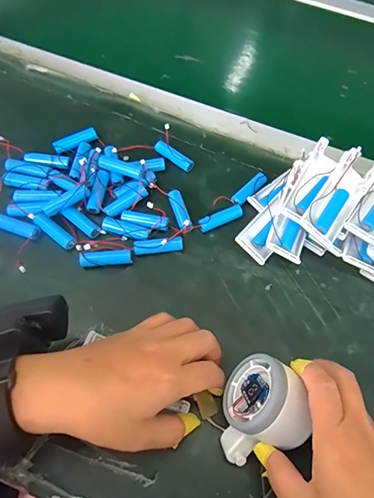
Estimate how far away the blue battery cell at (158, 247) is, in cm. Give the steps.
Edge pixels: (132, 249), (183, 243)
True size ~ 5.2 cm
Apparent size = sqrt((183 - 132)**2 + (249 - 243)**2) = 51 px
Focal length ~ 380 px
Distance = focal length * true size / apparent size = 380 * 5.2 / 51 = 38.7 cm
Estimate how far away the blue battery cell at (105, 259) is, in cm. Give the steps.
Edge pixels: (78, 260), (132, 256)
True size ~ 5.4 cm
Apparent size = sqrt((132 - 78)**2 + (260 - 256)**2) = 54 px
Distance = focal length * true size / apparent size = 380 * 5.4 / 54 = 38.0 cm
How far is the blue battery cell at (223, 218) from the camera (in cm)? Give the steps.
Edge pixels: (199, 227), (242, 209)
True size ~ 5.1 cm
Apparent size = sqrt((242 - 199)**2 + (227 - 209)**2) = 47 px
Distance = focal length * true size / apparent size = 380 * 5.1 / 47 = 41.2 cm
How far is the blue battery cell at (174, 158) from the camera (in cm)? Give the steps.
Edge pixels: (155, 143), (192, 168)
True size ~ 5.4 cm
Apparent size = sqrt((192 - 155)**2 + (168 - 143)**2) = 45 px
Distance = focal length * true size / apparent size = 380 * 5.4 / 45 = 45.6 cm
